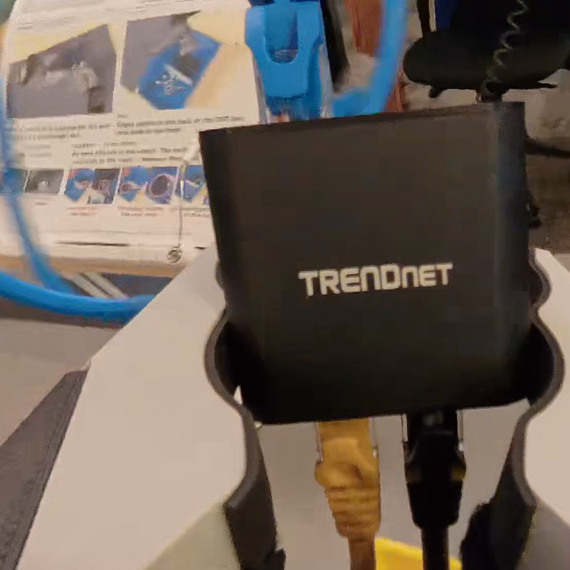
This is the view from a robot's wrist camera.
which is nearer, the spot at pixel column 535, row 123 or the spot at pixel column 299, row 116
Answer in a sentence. That would be the spot at pixel column 299, row 116.
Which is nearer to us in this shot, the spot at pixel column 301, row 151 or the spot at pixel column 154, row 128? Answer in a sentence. That's the spot at pixel column 301, row 151.
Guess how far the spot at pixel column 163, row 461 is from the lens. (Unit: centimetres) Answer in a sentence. Its depth is about 8cm.
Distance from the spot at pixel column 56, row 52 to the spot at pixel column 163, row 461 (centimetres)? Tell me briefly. ~55cm
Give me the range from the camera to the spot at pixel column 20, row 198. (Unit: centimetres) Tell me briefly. Depth: 54cm.
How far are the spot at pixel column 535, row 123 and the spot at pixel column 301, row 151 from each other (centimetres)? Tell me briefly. Best guess: 278cm.
